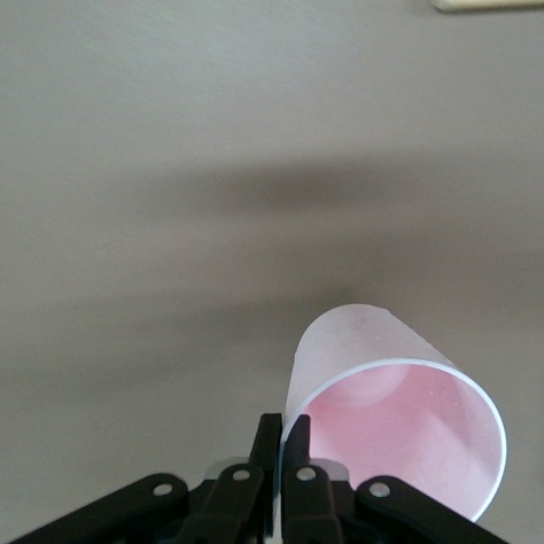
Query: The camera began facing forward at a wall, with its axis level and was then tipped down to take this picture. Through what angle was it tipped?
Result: approx. 69 deg
